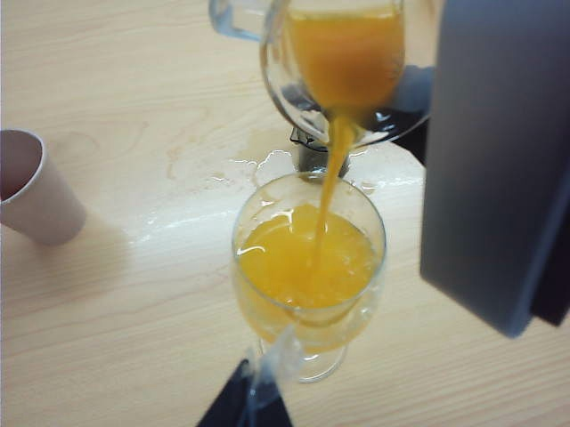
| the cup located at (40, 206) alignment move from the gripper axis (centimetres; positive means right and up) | [-20, -8] |
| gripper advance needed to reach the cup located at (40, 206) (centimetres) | 23 |
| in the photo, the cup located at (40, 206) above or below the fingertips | above |
